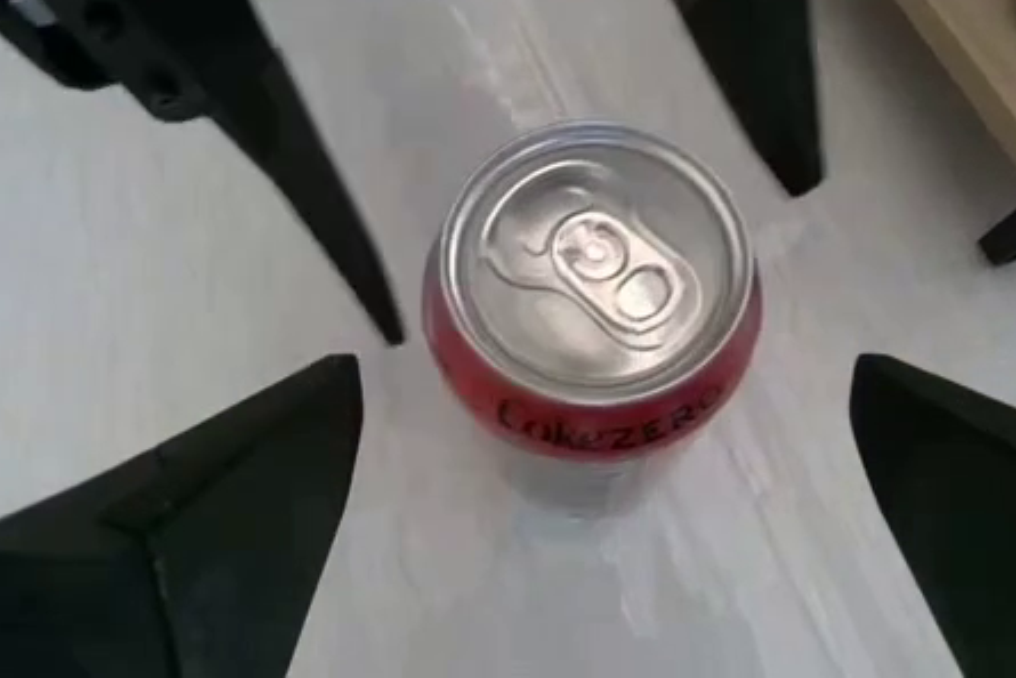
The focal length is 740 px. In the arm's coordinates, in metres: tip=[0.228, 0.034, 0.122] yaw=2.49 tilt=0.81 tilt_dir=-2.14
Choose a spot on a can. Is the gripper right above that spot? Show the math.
Can: at (590, 293)
Going straight down, the gripper lands at: (614, 404)
Gap right in the picture ≈ -0.004 m
Gap up in the picture ≈ 0.018 m
Picture right, in the arm's axes = (cos(yaw), sin(yaw)) = (cos(2.49), sin(2.49)) = (-0.795, 0.606)
Picture up, in the arm's axes = (-sin(yaw), cos(yaw)) = (-0.606, -0.795)
Move = gap right * picture right + gap up * picture up = -0.004 * (-0.795, 0.606) + 0.018 * (-0.606, -0.795) = (-0.008, -0.017) m
Goal = tip + move = (0.228, 0.034) + (-0.008, -0.017) = (0.220, 0.017) m
Distance to move = sqrt((-0.008)^2 + (-0.017)^2) = 0.019 m
Lined up (within 0.02 m)? 0.019 < 0.02, so yes
